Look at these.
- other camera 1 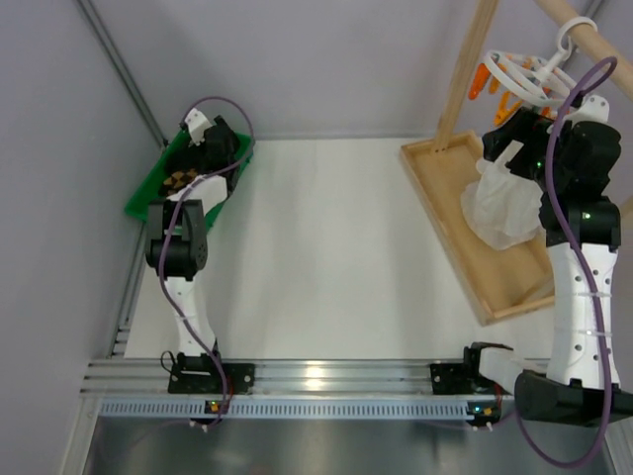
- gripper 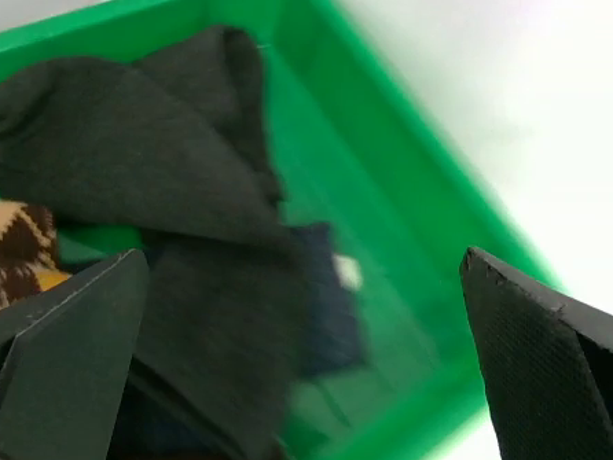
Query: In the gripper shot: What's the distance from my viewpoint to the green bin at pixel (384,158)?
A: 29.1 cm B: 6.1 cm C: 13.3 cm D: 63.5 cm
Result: A
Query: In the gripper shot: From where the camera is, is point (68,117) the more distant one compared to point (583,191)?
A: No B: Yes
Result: A
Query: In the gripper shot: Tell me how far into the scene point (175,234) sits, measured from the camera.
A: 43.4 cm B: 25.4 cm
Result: B
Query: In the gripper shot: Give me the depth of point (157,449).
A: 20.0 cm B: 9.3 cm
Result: A
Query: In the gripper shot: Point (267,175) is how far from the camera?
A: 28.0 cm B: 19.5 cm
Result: A
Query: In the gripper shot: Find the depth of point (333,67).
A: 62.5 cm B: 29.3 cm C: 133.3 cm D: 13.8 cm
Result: B
